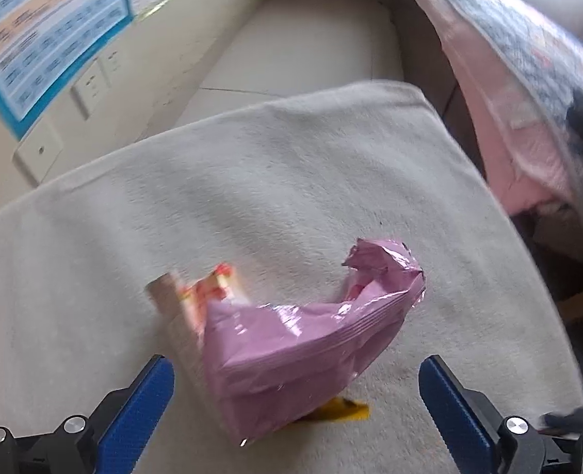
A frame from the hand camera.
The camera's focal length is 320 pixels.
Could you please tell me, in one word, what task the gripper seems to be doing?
Grasping
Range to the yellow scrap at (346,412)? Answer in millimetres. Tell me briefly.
141 millimeters.
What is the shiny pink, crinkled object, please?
A crumpled wrapper or foil
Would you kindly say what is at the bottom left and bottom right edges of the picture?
Those are the gripper's dark fingers, with blue parts on them.
